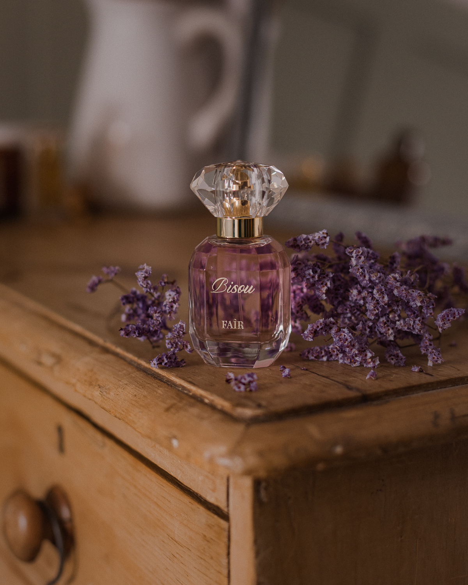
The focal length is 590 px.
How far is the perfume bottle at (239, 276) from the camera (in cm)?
35.8
